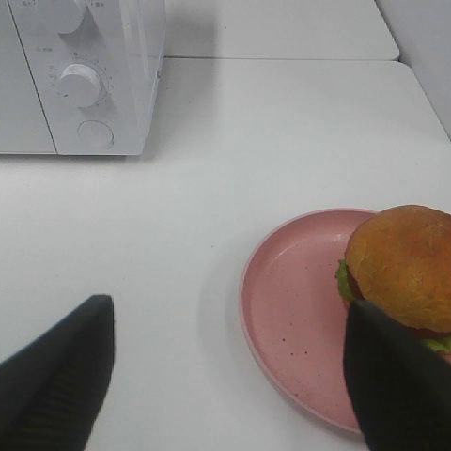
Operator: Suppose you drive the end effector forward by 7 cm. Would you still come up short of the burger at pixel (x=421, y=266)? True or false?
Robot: True
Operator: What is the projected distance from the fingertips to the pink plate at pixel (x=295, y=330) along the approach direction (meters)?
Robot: The pink plate at pixel (x=295, y=330): 0.214 m.
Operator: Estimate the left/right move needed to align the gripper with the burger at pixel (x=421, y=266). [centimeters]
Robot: About 11.7 cm right.
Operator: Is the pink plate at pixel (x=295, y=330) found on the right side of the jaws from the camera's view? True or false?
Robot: True
